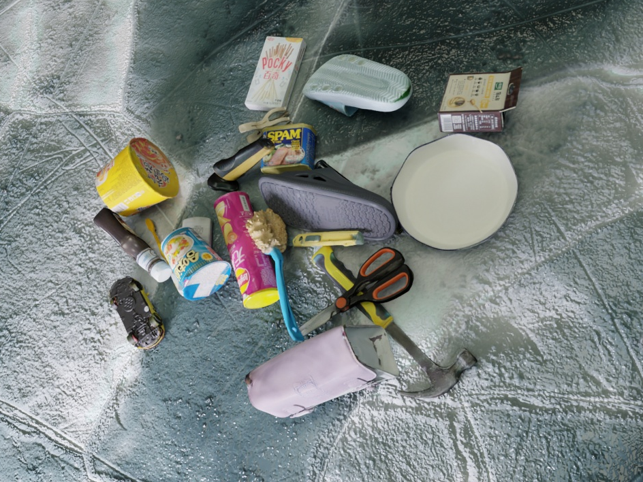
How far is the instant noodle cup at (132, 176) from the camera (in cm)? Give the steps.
Edge pixels: (107, 207), (163, 152)
Real size across the view: about 15.6 cm
Size in pixels = sqrt((163 - 107)^2 + (207 - 152)^2) = 78 px
Focal length: about 630 px
Depth = focal length * real size / size in pixels = 630 * 15.6 / 78 = 126.0 cm
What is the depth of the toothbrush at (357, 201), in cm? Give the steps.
Edge pixels: (303, 224), (400, 224)
Real size across the view: about 17.2 cm
Size in pixels = 400 - 303 = 97 px
Depth = focal length * real size / size in pixels = 630 * 17.2 / 97 = 111.7 cm
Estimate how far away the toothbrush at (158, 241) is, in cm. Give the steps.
Edge pixels: (146, 218), (180, 291)
Real size across the view: about 15.7 cm
Size in pixels = sqrt((180 - 146)^2 + (291 - 218)^2) = 81 px
Depth = focal length * real size / size in pixels = 630 * 15.7 / 81 = 122.1 cm
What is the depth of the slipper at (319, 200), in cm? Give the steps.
Edge pixels: (259, 190), (394, 210)
Real size across the view: about 24.0 cm
Size in pixels = sqrt((394 - 259)^2 + (210 - 190)^2) = 136 px
Depth = focal length * real size / size in pixels = 630 * 24.0 / 136 = 111.2 cm
